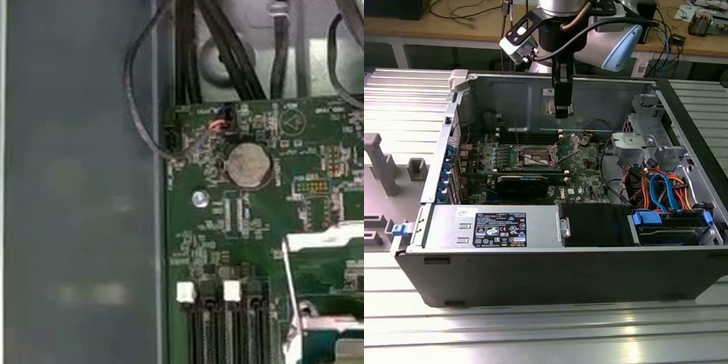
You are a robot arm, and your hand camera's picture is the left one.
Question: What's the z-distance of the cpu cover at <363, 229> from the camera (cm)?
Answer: 28.6cm

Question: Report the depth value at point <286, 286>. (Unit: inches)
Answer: 11.7in

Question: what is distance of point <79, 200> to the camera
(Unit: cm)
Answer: 23.2cm

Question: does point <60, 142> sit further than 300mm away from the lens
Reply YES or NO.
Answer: NO

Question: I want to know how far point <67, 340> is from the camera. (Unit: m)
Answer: 0.226m

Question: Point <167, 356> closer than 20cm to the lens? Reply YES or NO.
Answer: NO

